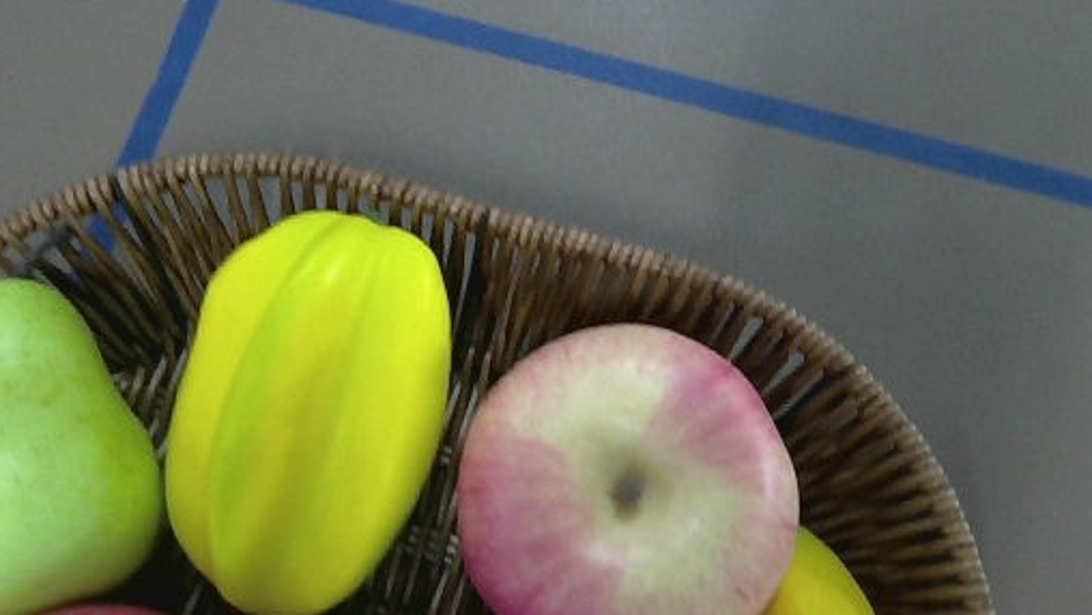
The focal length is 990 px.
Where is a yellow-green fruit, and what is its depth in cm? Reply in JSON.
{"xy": [310, 407], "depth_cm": 22.3}
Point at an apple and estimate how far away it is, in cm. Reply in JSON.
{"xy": [628, 487], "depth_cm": 21.5}
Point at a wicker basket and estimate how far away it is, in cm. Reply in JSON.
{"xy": [132, 239], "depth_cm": 28.2}
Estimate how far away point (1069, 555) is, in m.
0.294
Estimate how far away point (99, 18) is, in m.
0.330
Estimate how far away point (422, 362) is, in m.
0.234
